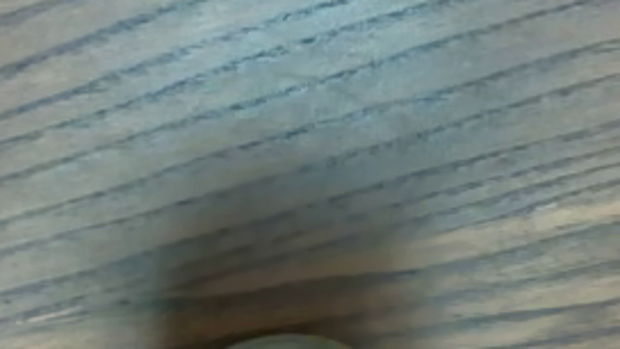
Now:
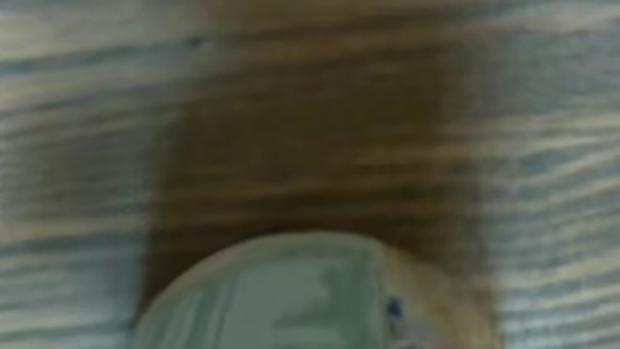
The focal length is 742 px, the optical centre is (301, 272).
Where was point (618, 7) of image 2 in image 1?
out of view
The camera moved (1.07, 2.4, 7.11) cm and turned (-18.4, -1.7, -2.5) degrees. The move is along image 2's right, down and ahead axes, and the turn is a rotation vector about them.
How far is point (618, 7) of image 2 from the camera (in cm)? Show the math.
In image 1: out of view, so can't triangulate
Estimated depth ≈ 10.4 cm
